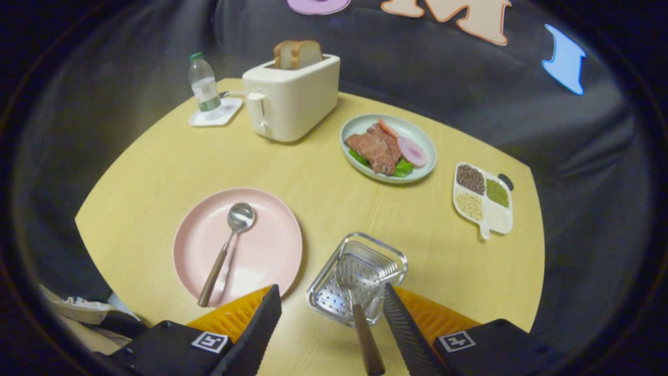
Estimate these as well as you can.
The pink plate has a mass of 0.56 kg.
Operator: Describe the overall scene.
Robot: A light wooden table is set with food and kitchen items, including a toaster holding bread, a plate of meat with vegetables, a pink plate with a spoon, a metal basket with a utensil in it and a divided dish of grains or beans. A bottle with a green cap stands near the back, dark fabric surrounds the table and large letters hang above it. Black and orange gripper fingers reach in from the bottom edge.
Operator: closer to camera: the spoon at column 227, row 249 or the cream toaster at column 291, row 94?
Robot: The spoon
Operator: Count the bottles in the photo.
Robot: One bottle
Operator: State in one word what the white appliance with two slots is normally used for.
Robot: Toasting
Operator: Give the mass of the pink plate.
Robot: 0.56 kg
